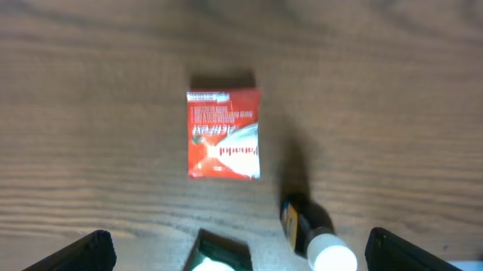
Operator: To move toward the dark bottle, should the gripper go up or down in the image?
Robot: down
Operator: in the photo, which way should the gripper shift sideways to get out of the way of the white cap at pixel (333, 261)?
Robot: left
Operator: Which way — left or right — should the gripper slide to line up with the dark bottle?
Robot: right
Operator: Is 4 cm of forward travel too little to carry the fingertips to the point where they line up with the white cap at pixel (333, 261)? (yes/no)
Robot: yes
